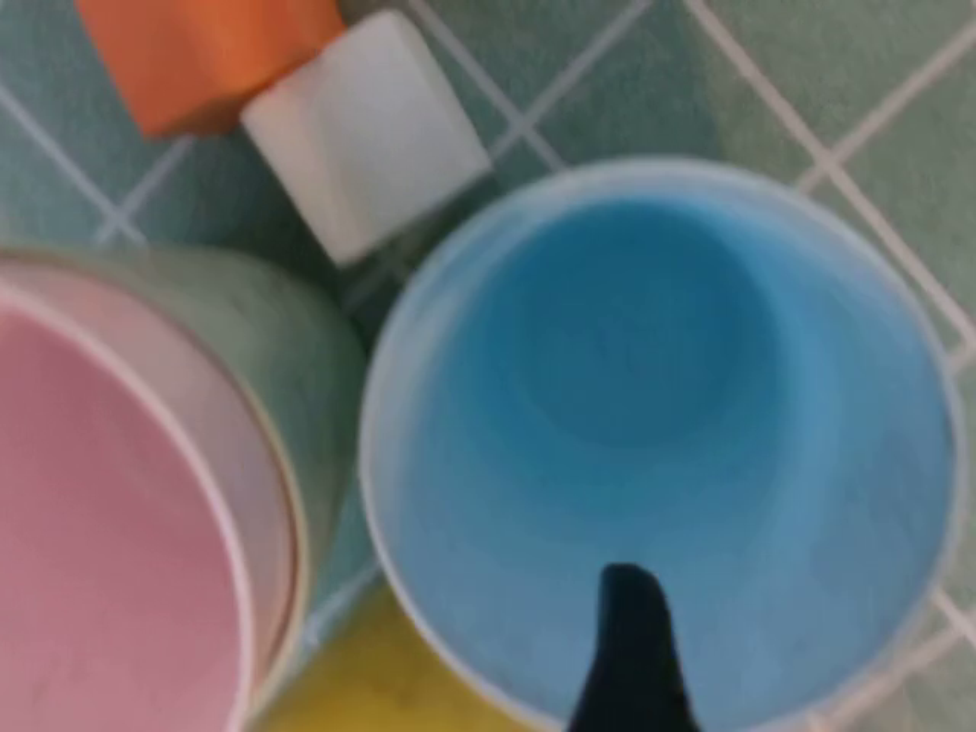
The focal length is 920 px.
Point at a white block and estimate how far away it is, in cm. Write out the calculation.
Location: (368, 128)
Edges: (285, 189), (448, 82)
Size in pixels = sqrt((448 - 285)^2 + (189 - 82)^2) = 195 px
Real size ≈ 3.6 cm
Depth = focal length * real size / size in pixels = 920 * 3.6 / 195 = 17.0 cm
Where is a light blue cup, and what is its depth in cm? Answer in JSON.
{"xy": [656, 429], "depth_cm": 19.7}
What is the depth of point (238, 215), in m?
0.203
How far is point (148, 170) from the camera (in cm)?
20.3
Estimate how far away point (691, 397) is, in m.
0.195
